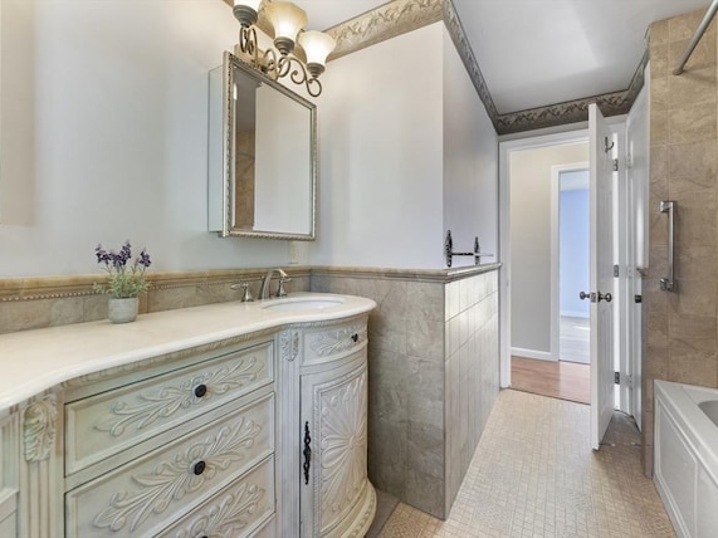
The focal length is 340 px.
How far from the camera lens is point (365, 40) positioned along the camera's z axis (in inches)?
69.1

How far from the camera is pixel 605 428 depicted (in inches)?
90.7

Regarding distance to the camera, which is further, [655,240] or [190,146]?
[655,240]

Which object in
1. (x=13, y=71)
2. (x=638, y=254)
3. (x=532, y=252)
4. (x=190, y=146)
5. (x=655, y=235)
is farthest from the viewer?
(x=532, y=252)

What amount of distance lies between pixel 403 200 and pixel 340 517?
137 centimetres

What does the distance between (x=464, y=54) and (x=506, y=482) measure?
7.74ft

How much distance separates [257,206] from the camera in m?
1.56

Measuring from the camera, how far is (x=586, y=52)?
6.84 feet

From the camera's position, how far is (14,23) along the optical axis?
90 cm

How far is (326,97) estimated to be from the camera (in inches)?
74.6

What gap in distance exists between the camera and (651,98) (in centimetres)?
186

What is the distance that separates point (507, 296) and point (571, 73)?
1747 mm

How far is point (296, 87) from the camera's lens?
1.83 m

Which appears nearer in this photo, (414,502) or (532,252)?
(414,502)

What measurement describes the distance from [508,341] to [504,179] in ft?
4.76

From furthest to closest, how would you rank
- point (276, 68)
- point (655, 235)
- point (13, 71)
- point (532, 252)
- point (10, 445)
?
point (532, 252)
point (655, 235)
point (276, 68)
point (13, 71)
point (10, 445)

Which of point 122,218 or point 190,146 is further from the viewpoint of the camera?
point 190,146

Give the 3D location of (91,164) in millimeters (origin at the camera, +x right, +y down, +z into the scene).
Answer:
(-855, -334, 1047)

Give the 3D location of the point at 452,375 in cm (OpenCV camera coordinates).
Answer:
(45, 52, 164)

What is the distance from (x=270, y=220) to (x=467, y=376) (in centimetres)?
136

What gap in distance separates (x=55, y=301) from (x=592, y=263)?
8.51 ft

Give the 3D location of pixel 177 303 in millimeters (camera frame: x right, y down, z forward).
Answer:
(-703, 134, 1280)

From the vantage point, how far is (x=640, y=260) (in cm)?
222
